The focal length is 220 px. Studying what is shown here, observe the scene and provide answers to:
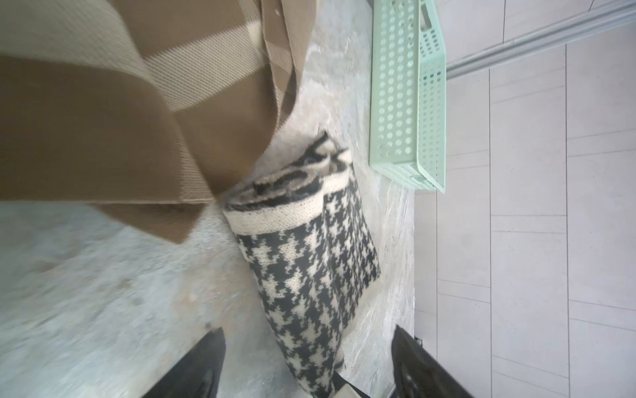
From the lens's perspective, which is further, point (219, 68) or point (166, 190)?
point (219, 68)

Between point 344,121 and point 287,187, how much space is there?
0.624 ft

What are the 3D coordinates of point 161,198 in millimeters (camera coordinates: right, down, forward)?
(-79, -3, 117)

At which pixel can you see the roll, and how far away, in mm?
(302,269), 165 mm

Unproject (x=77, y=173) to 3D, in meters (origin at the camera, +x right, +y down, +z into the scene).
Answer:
(-0.104, -0.013, 0.099)

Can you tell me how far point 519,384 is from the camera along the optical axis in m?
0.55

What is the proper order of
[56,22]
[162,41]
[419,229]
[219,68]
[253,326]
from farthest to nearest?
[419,229]
[253,326]
[219,68]
[162,41]
[56,22]

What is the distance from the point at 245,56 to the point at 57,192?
15.2 cm

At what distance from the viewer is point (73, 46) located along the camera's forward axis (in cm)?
9.5

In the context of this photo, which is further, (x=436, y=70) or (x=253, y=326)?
(x=436, y=70)

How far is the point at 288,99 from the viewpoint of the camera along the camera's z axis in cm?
21.6

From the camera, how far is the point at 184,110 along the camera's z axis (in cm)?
14.9

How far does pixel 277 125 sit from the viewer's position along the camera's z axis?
0.20 meters

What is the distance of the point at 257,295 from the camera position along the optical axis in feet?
0.65

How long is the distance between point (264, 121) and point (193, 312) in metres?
0.15

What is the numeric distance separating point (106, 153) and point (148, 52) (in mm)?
72

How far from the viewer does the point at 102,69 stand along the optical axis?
0.10m

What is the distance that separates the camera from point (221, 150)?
165 mm
